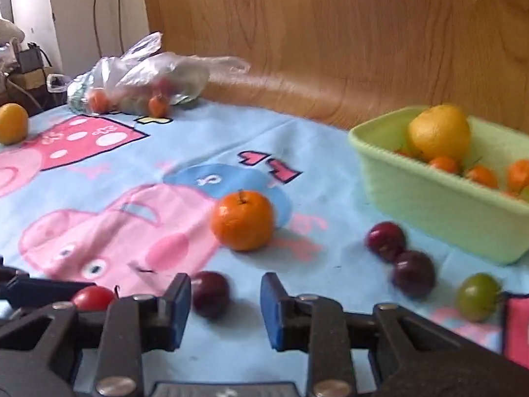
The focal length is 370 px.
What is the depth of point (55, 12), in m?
0.681
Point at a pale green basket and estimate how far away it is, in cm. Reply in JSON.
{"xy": [476, 218], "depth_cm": 18.7}
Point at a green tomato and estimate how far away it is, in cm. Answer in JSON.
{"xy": [476, 297], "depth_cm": 15.3}
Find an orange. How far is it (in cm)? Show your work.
Position in the image: (242, 218)
Opposite edges: (210, 220), (275, 220)
Size in pixels = 275 − 210 = 65 px
Actual size ≈ 4.1 cm
Depth = focal length × actual size ÷ size in pixels = 370 × 4.1 ÷ 65 = 23.3 cm
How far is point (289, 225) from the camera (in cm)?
25.7
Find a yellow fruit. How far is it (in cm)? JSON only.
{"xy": [11, 118], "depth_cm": 47.8}
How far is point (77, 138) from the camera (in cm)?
46.5
